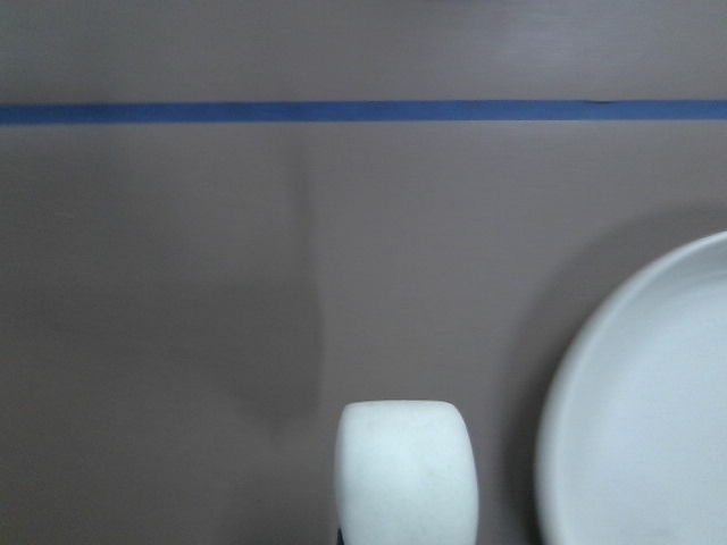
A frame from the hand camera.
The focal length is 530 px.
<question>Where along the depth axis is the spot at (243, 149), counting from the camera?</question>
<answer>24.6 centimetres</answer>
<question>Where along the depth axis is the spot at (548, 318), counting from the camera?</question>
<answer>24.7 centimetres</answer>
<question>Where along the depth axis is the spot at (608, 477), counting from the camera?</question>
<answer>23.4 centimetres</answer>
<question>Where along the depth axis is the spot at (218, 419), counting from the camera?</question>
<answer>23.7 centimetres</answer>
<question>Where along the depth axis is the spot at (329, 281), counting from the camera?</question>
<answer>24.4 centimetres</answer>
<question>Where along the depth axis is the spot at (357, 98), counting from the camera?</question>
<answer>25.1 centimetres</answer>
